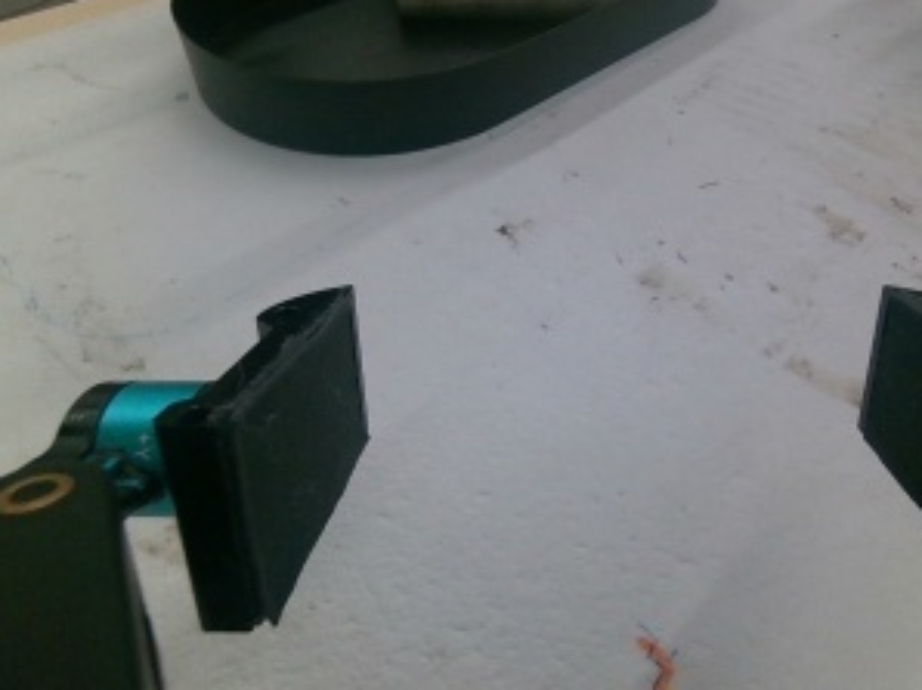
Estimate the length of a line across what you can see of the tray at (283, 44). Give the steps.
Physical size: about 18.5 cm
Edge pixels: (187, 51), (632, 51)
Size in the image = 632 - 187 = 445 px
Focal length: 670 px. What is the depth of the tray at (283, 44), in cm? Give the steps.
Depth = focal length * physical size / size in the image = 670 * 18.5 / 445 = 27.9 cm
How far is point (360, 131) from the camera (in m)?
0.243
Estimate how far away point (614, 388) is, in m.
0.184
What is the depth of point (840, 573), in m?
0.152
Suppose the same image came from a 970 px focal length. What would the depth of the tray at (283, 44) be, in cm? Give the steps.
Depth = focal length * physical size / size in the image = 970 * 18.5 / 445 = 40.3 cm
